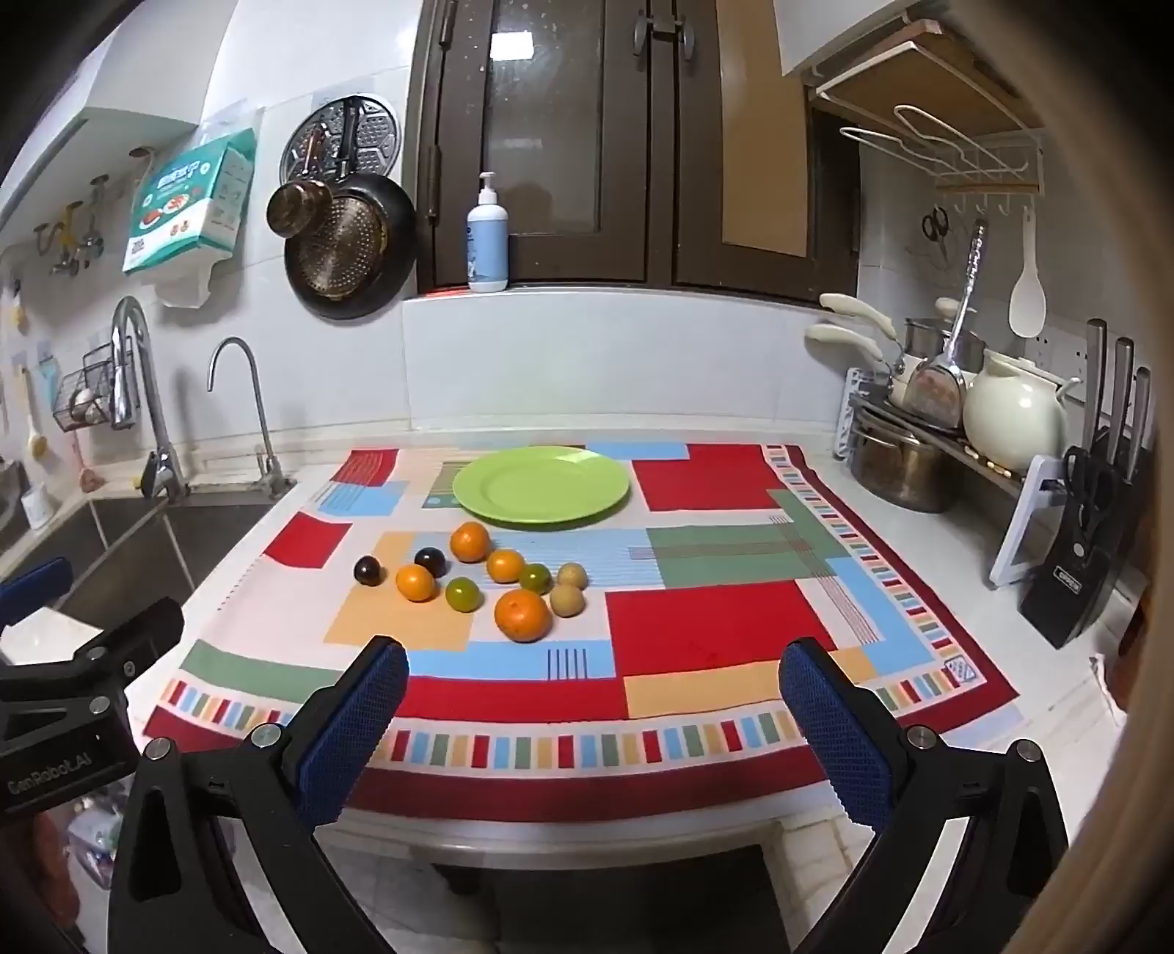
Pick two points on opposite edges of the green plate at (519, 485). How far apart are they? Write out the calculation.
Real size ≈ 21.8 cm
Edges: (452, 485), (628, 485)
Size in pixels = 628 - 452 = 176 px
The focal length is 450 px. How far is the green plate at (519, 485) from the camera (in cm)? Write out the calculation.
Depth = focal length * real size / size in pixels = 450 * 21.8 / 176 = 55.7 cm
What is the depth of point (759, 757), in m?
0.239
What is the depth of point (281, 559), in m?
0.403
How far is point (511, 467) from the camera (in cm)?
61.4
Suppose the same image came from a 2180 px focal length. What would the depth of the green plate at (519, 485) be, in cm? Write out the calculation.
Depth = focal length * real size / size in pixels = 2180 * 21.8 / 176 = 270.0 cm
